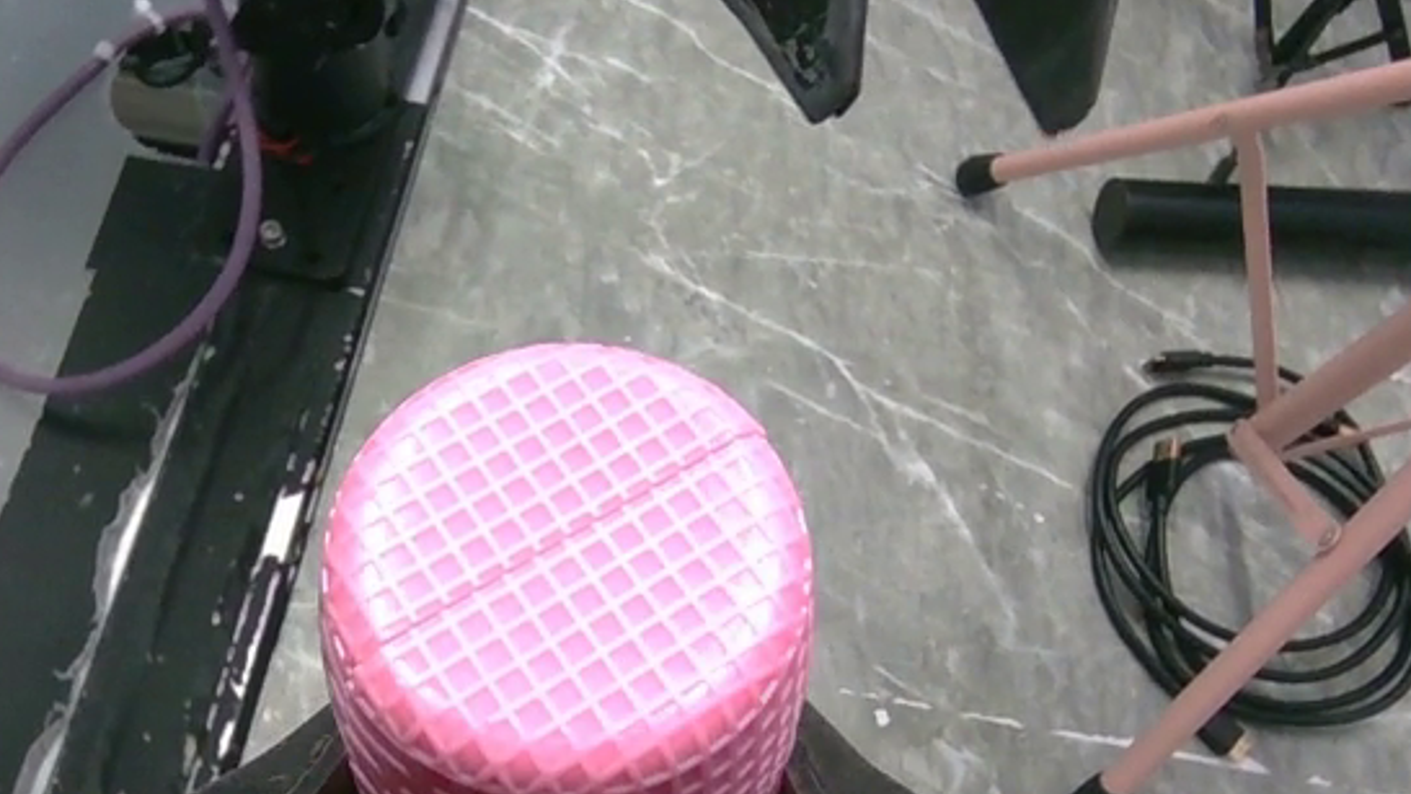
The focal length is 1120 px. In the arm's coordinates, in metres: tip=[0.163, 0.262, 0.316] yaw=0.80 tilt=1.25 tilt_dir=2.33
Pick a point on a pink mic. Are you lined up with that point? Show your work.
Pink mic: pixel (567, 570)
Going straight down, the gripper lands at: (579, 699)
Gap right in the picture: about -0.006 m
Gap up in the picture: about -0.004 m
Picture right, in the arm's axes = (cos(yaw), sin(yaw)) = (cos(0.80), sin(0.80)) = (0.697, 0.717)
Picture up, in the arm's axes = (-sin(yaw), cos(yaw)) = (-0.717, 0.697)
Move = gap right * picture right + gap up * picture up = -0.006 * (0.697, 0.717) + (-0.004) * (-0.717, 0.697) = (-0.001, -0.007) m
Goal = tip + move = (0.163, 0.262) + (-0.001, -0.007) = (0.162, 0.255) m
Length of the move = sqrt((-0.001)^2 + (-0.007)^2) = 0.007 m
Lined up (within 0.02 m)? 0.007 < 0.02, so yes
